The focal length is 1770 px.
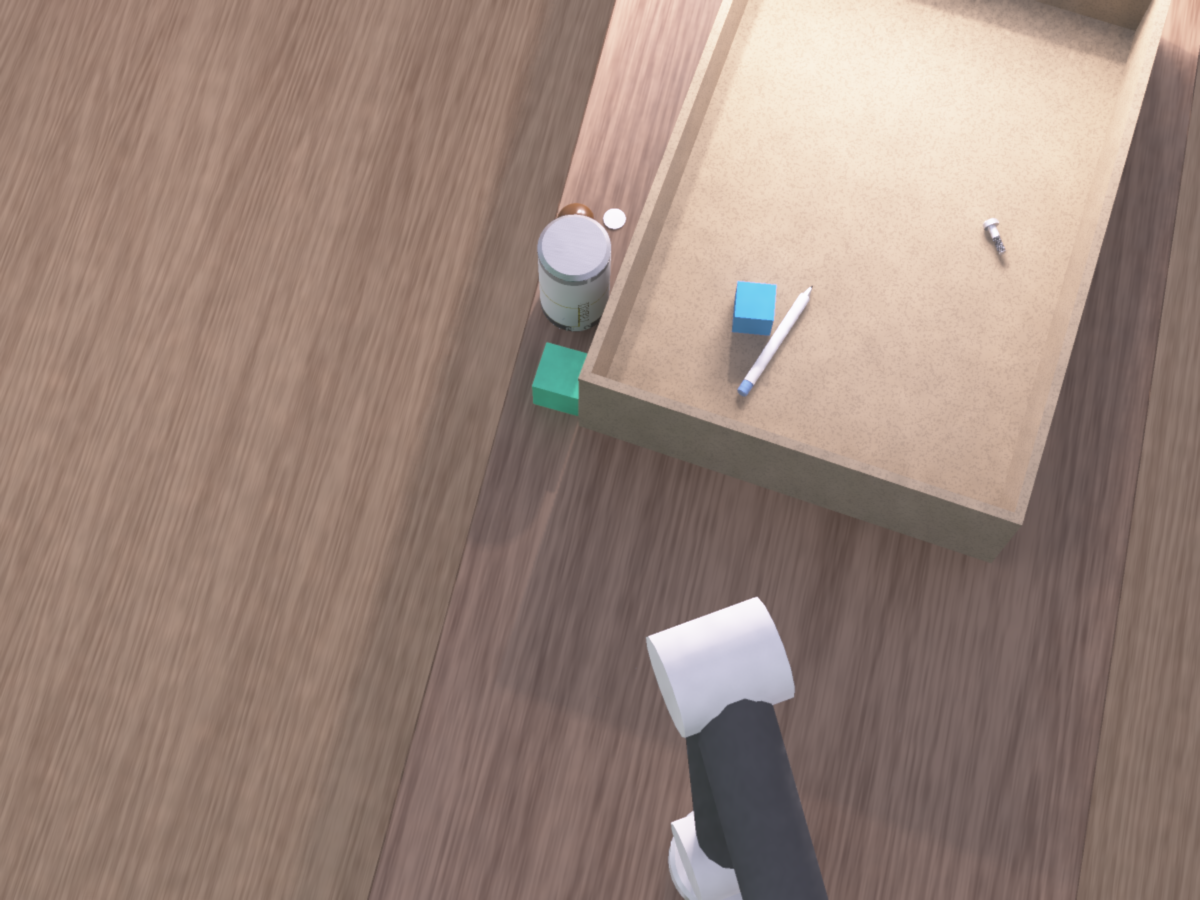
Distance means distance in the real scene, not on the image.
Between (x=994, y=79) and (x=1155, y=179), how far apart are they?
188mm

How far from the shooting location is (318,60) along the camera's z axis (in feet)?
9.117

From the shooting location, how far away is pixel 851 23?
5.892 ft

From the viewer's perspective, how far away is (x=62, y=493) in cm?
254.0

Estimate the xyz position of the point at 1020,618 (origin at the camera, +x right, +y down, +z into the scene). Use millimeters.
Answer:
(380, 152, 1595)

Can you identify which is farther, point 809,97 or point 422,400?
point 422,400

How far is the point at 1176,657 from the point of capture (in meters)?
2.474

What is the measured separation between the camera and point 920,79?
1.775 m

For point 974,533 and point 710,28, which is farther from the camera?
point 710,28

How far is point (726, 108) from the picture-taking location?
176.2 centimetres

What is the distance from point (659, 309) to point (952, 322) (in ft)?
0.920

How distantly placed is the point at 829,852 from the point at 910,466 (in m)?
0.363

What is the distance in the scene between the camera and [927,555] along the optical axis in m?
1.614

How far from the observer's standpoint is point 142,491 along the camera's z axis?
100.06 inches

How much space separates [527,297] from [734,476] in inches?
42.13

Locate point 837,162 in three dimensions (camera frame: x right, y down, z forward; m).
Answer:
(0.235, -0.284, 1.743)

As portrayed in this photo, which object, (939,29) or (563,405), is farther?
(939,29)

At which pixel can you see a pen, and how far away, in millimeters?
(774, 342), 1668 millimeters

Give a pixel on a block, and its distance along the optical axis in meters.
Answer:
(754, 308), 1.651 meters
